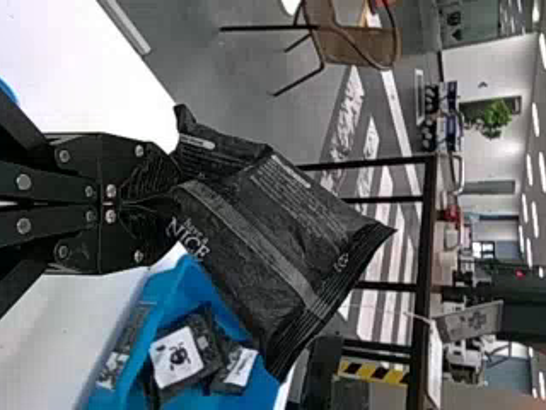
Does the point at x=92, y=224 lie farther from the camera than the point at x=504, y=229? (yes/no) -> no
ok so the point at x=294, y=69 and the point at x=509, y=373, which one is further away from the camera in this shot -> point at x=509, y=373
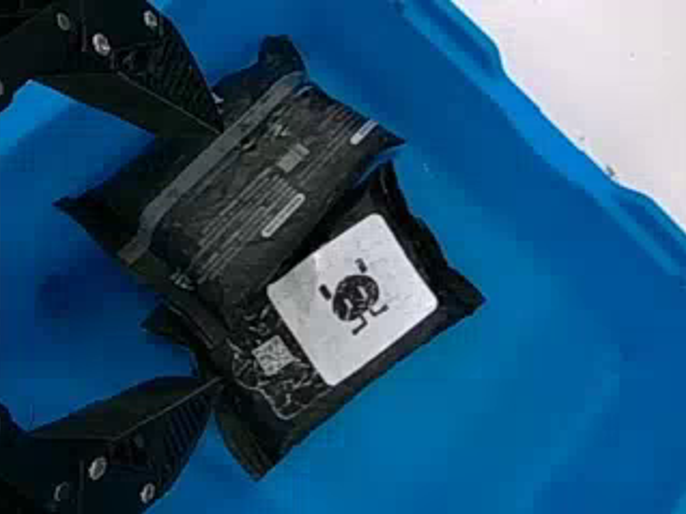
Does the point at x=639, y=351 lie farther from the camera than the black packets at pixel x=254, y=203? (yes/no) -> yes
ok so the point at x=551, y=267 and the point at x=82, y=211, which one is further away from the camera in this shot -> point at x=551, y=267
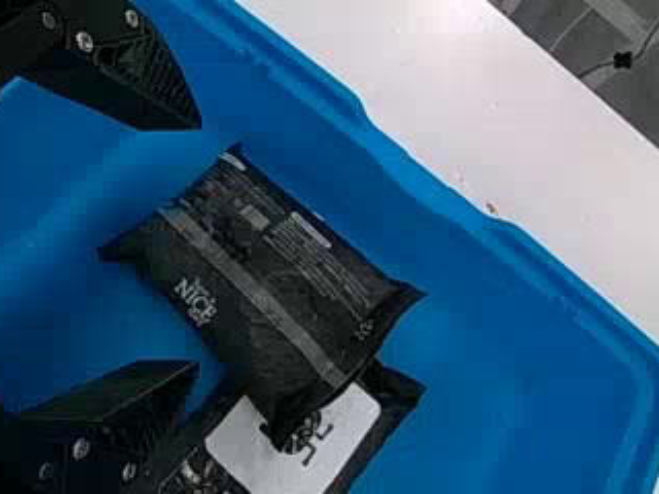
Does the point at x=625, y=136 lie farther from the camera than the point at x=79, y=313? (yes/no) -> yes
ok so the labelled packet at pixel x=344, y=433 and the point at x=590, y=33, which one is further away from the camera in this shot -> point at x=590, y=33
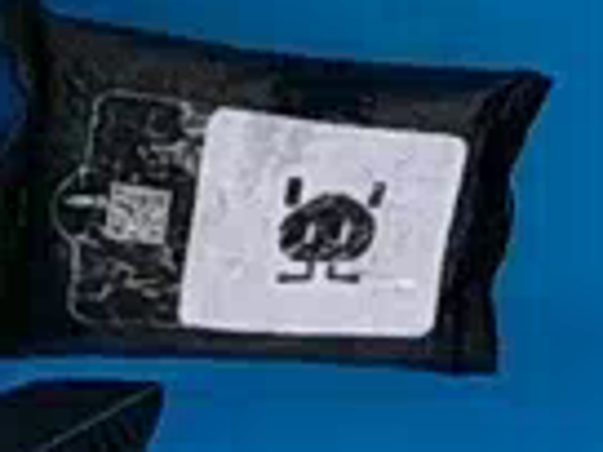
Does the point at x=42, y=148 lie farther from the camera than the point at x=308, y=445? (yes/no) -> no
